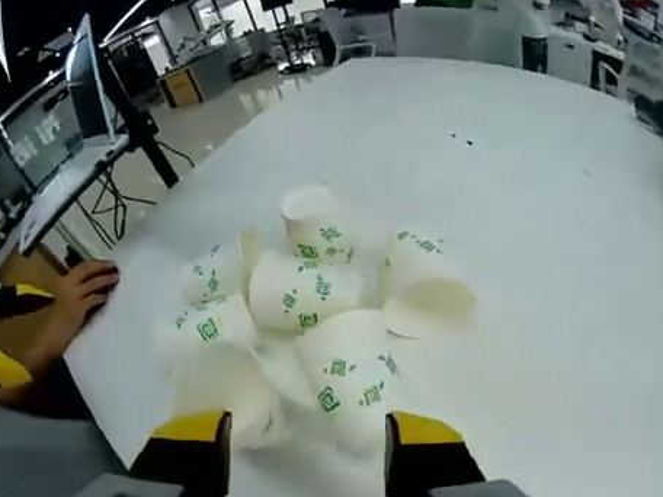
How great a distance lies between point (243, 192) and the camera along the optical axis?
1.524 feet

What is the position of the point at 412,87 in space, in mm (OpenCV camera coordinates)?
(201, -388, 647)

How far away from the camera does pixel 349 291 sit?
0.753 feet

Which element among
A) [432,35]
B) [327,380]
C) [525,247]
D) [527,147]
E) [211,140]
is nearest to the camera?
[327,380]

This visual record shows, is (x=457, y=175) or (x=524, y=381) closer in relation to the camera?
(x=524, y=381)

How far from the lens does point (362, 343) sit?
0.187 m

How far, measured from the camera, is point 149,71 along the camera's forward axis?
4064 mm

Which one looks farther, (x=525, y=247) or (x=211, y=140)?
(x=211, y=140)

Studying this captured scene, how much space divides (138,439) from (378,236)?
0.338 m

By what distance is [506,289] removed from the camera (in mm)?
255

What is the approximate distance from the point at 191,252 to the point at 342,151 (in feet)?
0.933

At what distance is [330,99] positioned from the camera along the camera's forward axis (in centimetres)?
68.2

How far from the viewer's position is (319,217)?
0.255 metres

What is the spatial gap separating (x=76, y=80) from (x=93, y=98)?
14.1 cm

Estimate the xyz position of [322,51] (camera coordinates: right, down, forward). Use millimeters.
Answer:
(-61, -2342, 3071)

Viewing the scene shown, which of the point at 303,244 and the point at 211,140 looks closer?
the point at 303,244

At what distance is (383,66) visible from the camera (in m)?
0.831

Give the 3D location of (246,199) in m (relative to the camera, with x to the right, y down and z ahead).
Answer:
(-0.128, -0.075, 0.447)

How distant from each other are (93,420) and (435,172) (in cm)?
54.7

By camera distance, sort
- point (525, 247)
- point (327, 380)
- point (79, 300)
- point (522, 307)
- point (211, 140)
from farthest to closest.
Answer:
point (211, 140)
point (79, 300)
point (525, 247)
point (522, 307)
point (327, 380)

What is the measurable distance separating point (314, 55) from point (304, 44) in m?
0.274

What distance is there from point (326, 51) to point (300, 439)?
3.793 meters

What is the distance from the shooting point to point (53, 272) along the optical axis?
120.8 centimetres
